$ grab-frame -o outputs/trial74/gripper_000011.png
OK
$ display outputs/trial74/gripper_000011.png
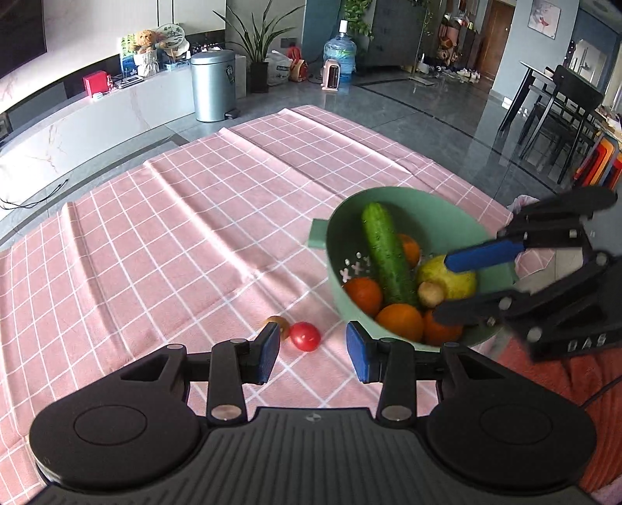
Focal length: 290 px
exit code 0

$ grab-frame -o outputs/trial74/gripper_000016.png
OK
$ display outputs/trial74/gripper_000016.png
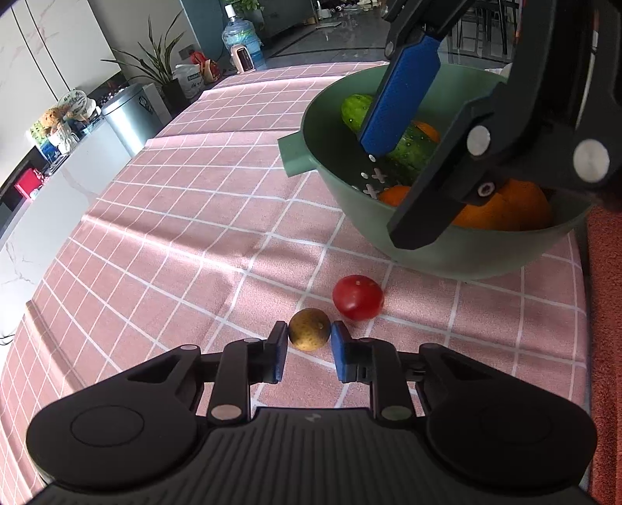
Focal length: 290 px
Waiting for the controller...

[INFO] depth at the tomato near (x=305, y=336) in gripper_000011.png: 25.4 cm
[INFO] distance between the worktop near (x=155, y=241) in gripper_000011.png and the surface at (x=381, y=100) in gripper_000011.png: 212.5 cm
